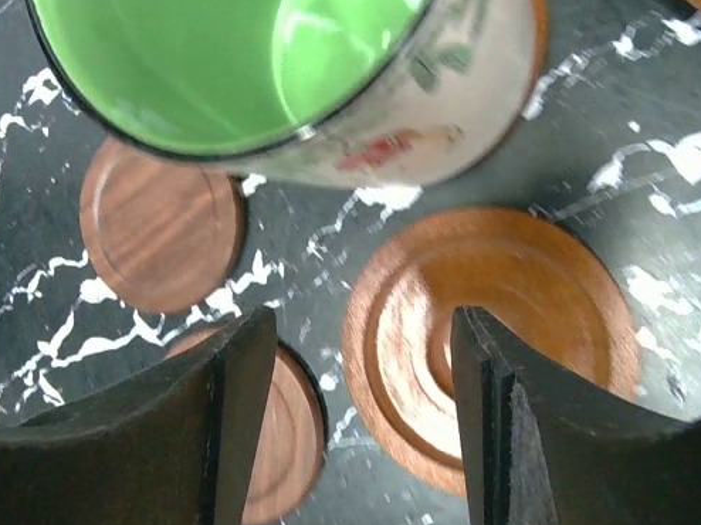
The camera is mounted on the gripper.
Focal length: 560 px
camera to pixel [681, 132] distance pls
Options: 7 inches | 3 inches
7 inches

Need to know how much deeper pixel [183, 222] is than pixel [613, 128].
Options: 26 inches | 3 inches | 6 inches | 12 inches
3 inches

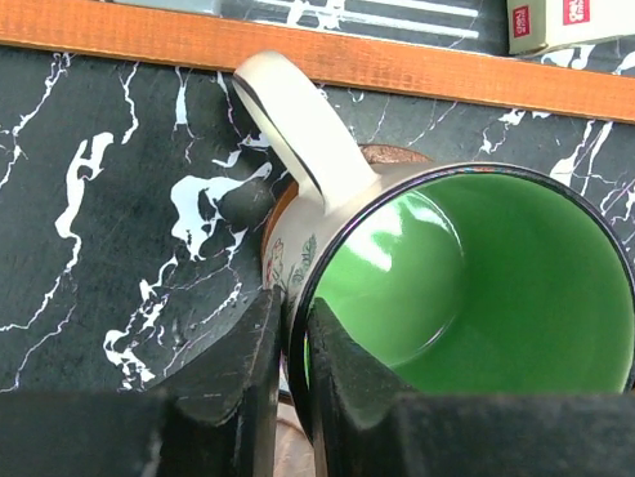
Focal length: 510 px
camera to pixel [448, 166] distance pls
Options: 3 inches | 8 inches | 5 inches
5 inches

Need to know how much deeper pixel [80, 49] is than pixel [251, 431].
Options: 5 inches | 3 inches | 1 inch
5 inches

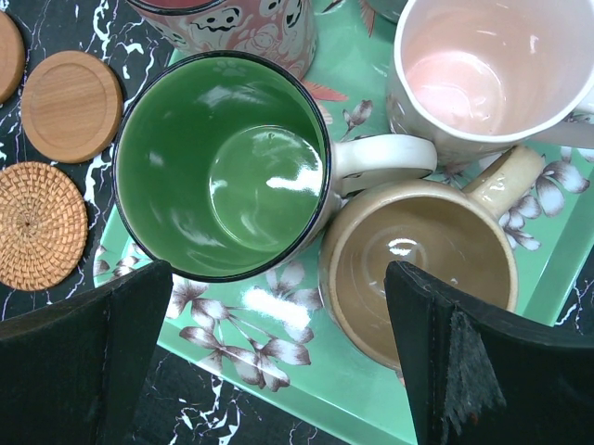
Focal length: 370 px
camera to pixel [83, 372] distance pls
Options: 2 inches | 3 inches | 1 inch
3 inches

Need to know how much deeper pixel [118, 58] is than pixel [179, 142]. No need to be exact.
4 inches

